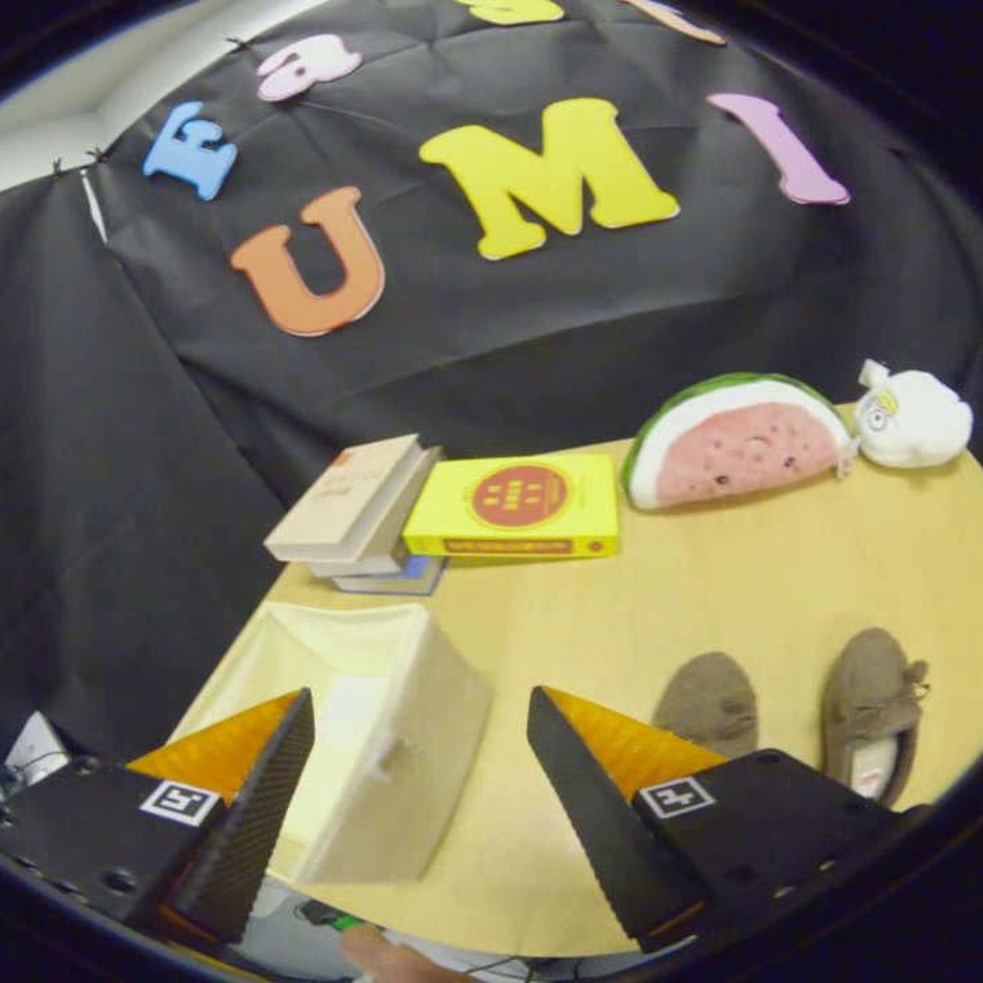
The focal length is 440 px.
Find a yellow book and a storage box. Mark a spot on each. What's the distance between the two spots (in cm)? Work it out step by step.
Yellow book: at (507, 507), depth ≈ 55.4 cm
Storage box: at (397, 691), depth ≈ 26.3 cm
Difference across the image ≈ 17.7 cm
Depth difference = 55.4 − 26.3 = 29.1 cm
Distance = √(difference across the image² + depth difference²) = √(17.7² + 29.1²) = 34.1 cm
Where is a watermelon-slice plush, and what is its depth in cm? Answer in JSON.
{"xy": [750, 432], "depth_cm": 40.5}
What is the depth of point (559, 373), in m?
0.741
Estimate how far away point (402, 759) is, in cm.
24.5
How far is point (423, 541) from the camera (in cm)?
56.2
